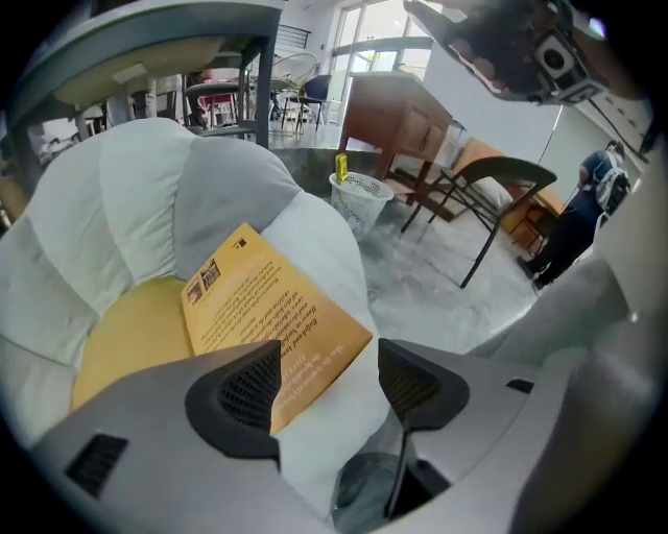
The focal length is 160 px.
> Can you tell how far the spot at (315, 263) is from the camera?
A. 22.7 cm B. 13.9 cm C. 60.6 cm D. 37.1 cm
A
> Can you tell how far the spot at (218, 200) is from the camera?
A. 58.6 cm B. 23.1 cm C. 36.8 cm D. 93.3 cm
B
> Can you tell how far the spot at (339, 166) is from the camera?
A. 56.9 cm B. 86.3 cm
A
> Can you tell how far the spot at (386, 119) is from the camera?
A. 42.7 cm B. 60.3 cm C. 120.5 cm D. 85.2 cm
B
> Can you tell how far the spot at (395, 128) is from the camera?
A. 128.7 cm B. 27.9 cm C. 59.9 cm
C
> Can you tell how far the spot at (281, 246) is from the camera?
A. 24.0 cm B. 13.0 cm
A
